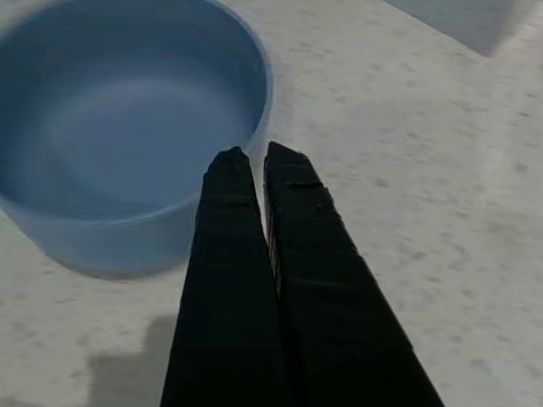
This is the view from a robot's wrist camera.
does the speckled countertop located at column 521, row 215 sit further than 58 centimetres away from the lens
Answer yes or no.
no
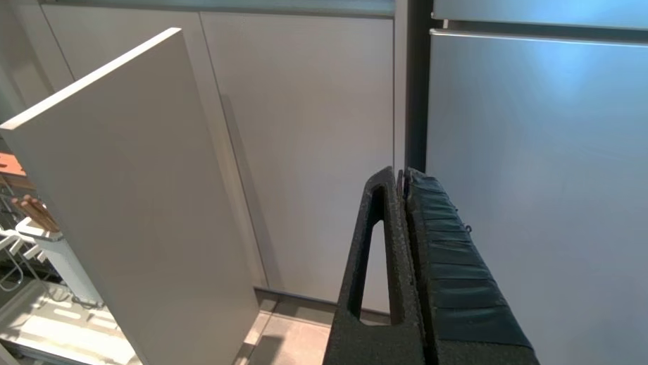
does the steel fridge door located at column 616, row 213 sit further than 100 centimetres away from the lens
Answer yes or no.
no
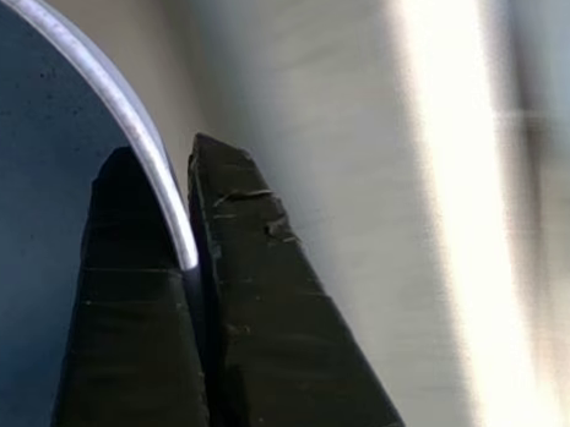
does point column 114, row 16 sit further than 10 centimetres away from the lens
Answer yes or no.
yes
